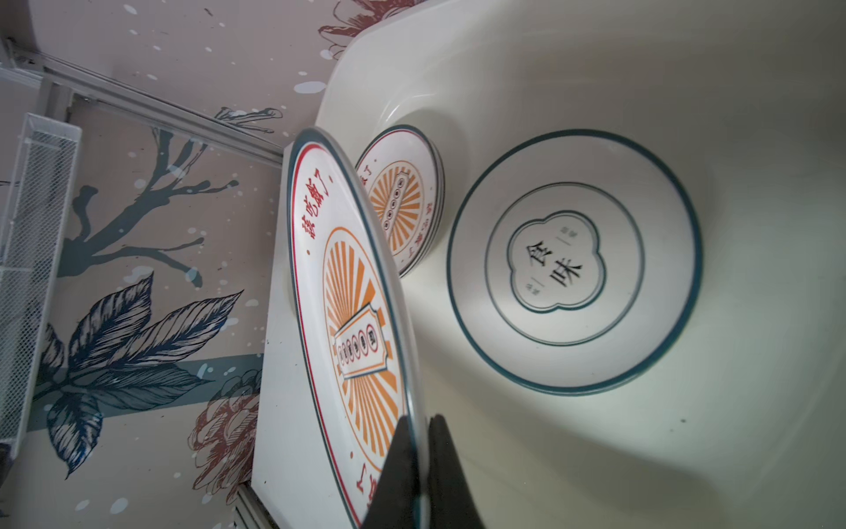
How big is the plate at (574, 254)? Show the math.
Actual size ≈ 17.3 cm
Edges: (574, 130), (574, 393)
Apparent size = 393 - 130 = 263 px
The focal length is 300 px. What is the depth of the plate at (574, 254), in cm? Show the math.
Distance from the camera = focal length × actual size / apparent size = 300 × 17.3 / 263 = 19.7 cm
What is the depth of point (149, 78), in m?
0.522
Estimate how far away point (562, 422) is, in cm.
22.1
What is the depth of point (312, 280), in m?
0.201
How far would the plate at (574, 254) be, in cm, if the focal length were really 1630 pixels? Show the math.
Distance from the camera = focal length × actual size / apparent size = 1630 × 17.3 / 263 = 107.2 cm
